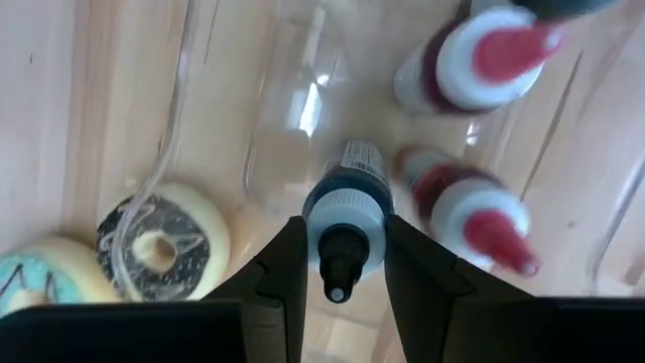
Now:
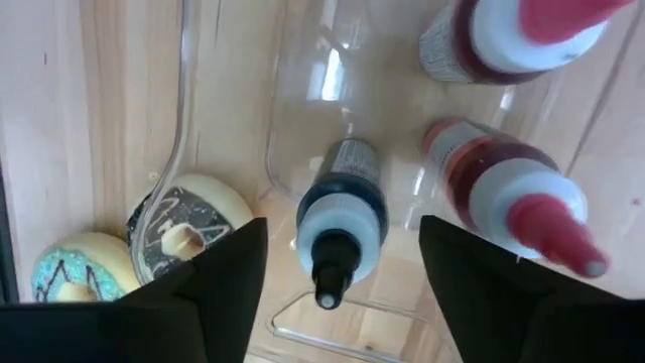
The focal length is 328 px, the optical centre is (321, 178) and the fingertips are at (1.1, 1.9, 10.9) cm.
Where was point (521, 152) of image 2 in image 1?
[475, 174]
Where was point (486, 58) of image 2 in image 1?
[448, 95]
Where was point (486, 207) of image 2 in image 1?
[445, 219]
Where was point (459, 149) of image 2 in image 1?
[424, 171]
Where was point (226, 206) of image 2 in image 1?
[201, 216]
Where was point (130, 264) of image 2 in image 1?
[97, 270]
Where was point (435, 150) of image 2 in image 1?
[405, 172]
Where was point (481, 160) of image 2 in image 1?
[442, 181]
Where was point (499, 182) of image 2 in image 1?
[456, 198]
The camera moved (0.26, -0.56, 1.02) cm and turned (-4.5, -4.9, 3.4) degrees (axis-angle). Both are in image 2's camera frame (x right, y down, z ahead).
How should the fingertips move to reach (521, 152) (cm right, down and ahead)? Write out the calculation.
Match in image 1: (475, 174)
Lens distortion: small
Without the rotation = (475, 174) rotated by (4.5, 4.9, -3.4) degrees = (510, 137)
Shift in y = 137 - 152 = -15 px
Pixels from centre = 137 - 178 = -41 px
Depth = (focal length · move down - pixels from centre · move ahead) / shift = (328 · (-0.56) - (-41) · 1.02) / (-15) = (-183.68 - (-41.82)) / (-15) = -141.86 / (-15) = 9.5 cm
Right of the camera = (x - centre x) · depth / focal length = (521 - 321) · 9.5 / 328 = 5.8 cm
Down from the camera = (y - centre y) · depth / focal length = (152 - 178) · 9.5 / 328 = -0.8 cm
Offset = (right, down, depth) - fingertips = (5.8, -0.8, 9.5) - (1.1, 1.9, 10.9) = (4.7, -2.7, -1.4) cm
Would the fingertips close on that exact spot? no
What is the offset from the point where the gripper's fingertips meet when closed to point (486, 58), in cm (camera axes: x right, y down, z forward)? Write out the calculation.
Match in image 1: (448, 95)
Lens distortion: small
Without the rotation = (448, 95) rotated by (4.5, 4.9, -3.4) degrees = (479, 54)
Shift in x = 479 - 486 = -7 px, too small to triangulate
Depth by eye ≈ 9.1 cm
Right of the camera = (x - centre x) · depth / focal length = (486 - 321) · 9.1 / 328 = 4.6 cm
Down from the camera = (y - centre y) · depth / focal length = (58 - 178) · 9.1 / 328 = -3.3 cm
Offset = (right, down, depth) - fingertips = (4.6, -3.3, 9.1) - (1.1, 1.9, 10.9) = (3.5, -5.2, -1.8) cm
Would the fingertips close on that exact spot? no
